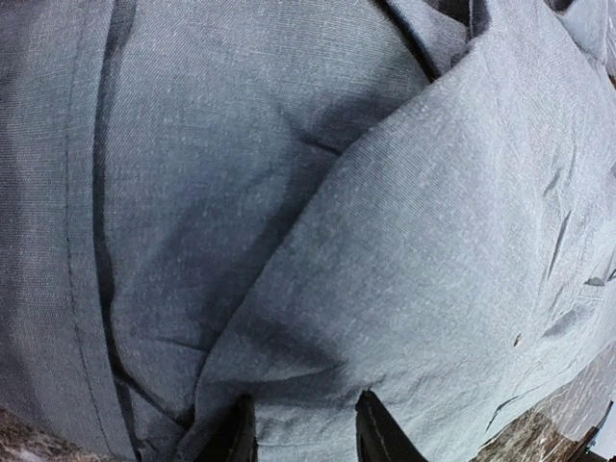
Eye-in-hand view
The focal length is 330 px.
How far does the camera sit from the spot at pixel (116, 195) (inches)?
2.7 inches.
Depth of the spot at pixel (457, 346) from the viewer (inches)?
4.3 inches.
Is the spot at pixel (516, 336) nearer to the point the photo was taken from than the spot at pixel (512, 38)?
No.
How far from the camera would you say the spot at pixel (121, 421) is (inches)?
2.9 inches.
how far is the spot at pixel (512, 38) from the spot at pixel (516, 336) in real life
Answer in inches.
5.2 inches.
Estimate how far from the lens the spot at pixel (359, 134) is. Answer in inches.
3.4 inches.
